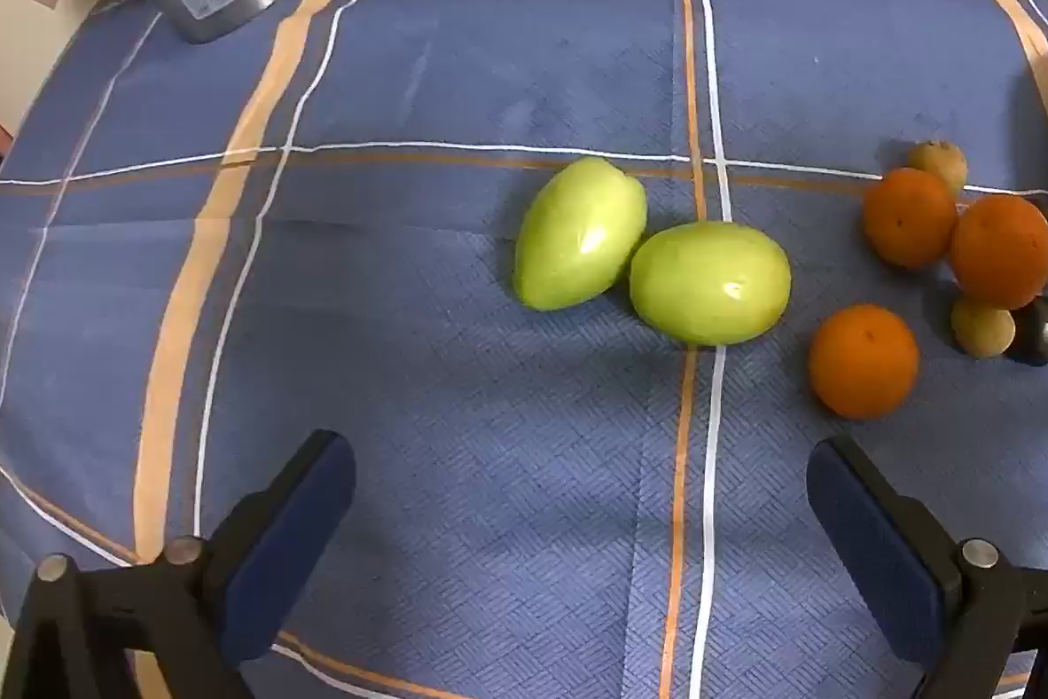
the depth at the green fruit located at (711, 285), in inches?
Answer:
6.2
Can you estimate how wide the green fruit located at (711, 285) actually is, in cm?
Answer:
5.1
